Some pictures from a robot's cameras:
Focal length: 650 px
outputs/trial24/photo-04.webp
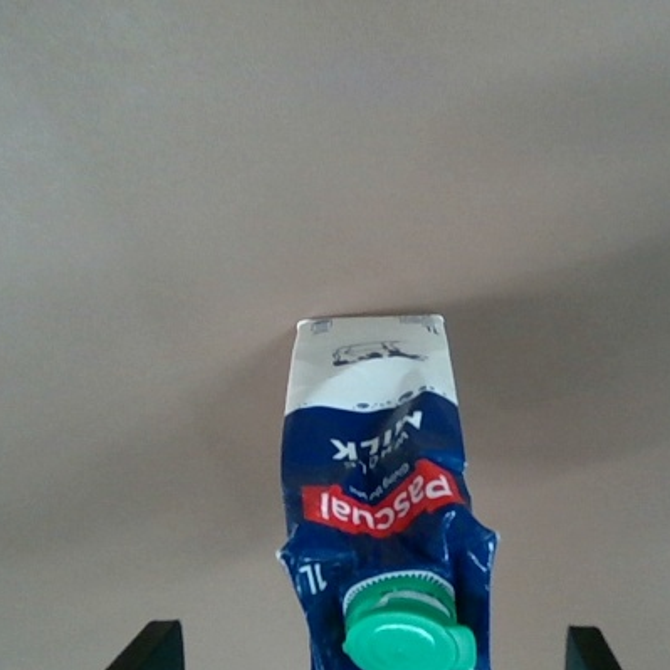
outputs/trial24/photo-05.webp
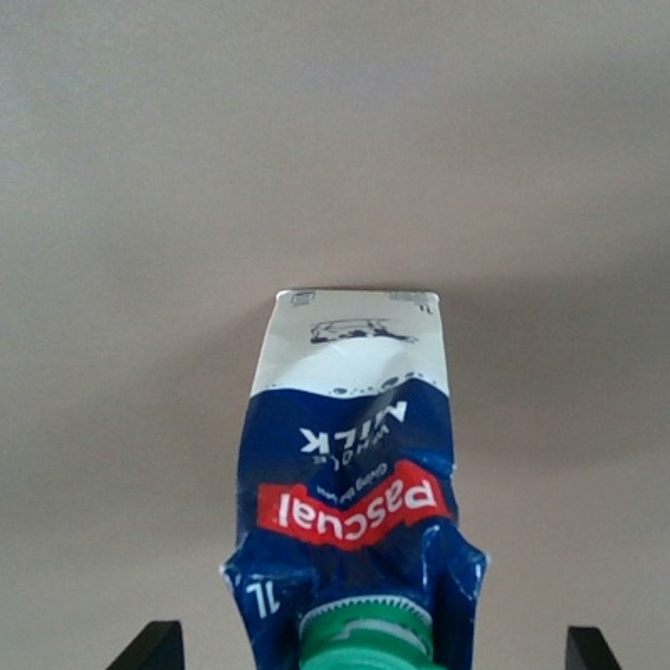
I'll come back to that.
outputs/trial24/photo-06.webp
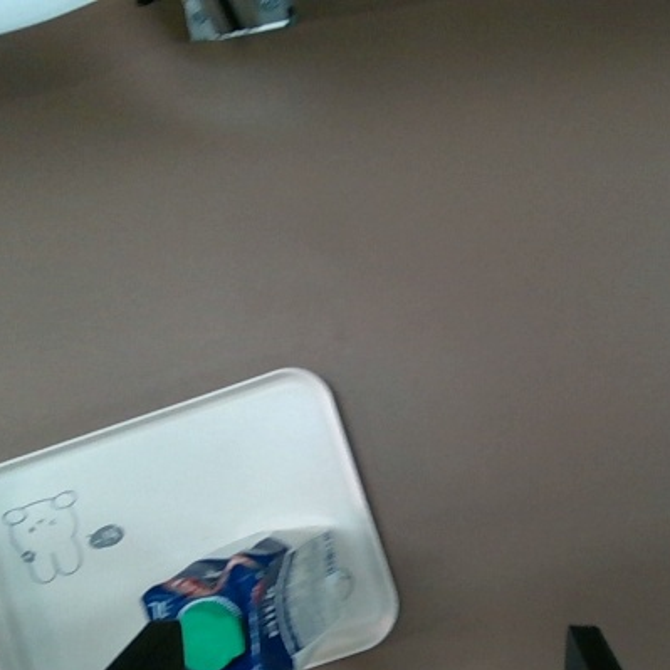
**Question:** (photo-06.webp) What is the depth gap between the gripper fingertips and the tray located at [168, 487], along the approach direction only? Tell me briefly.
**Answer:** Something like 347 mm.

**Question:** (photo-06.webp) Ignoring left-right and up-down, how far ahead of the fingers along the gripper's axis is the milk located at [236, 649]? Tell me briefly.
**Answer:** The milk located at [236, 649] is 152 mm ahead.

